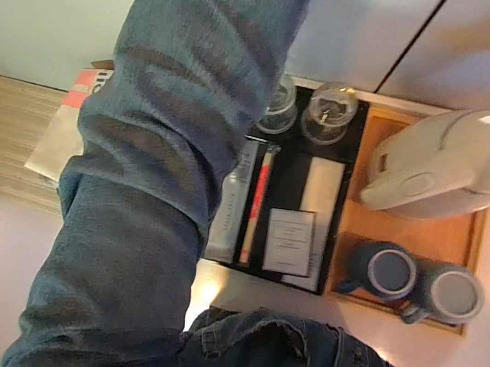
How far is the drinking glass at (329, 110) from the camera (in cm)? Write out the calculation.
Opposite edges: (344, 84), (314, 143)
Real size ≈ 10.5 cm
Size in the image = sqrt((344 - 314)^2 + (143 - 84)^2) = 66 px
Focal length ≈ 310 px
Depth = focal length * real size / size in the image = 310 * 10.5 / 66 = 49.3 cm
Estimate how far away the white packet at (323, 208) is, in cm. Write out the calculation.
Opposite edges: (329, 160), (298, 286)
Real size ≈ 21.7 cm
Size in the image = sqrt((329 - 298)^2 + (286 - 160)^2) = 130 px
Depth = focal length * real size / size in the image = 310 * 21.7 / 130 = 51.7 cm
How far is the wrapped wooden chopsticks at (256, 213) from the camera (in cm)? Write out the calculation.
Opposite edges: (274, 144), (240, 264)
Real size ≈ 21.4 cm
Size in the image = sqrt((274 - 240)^2 + (264 - 144)^2) = 125 px
Depth = focal length * real size / size in the image = 310 * 21.4 / 125 = 53.1 cm
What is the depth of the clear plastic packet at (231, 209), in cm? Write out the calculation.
Opposite edges: (246, 141), (218, 261)
Real size ≈ 21.2 cm
Size in the image = sqrt((246 - 218)^2 + (261 - 141)^2) = 123 px
Depth = focal length * real size / size in the image = 310 * 21.2 / 123 = 53.4 cm
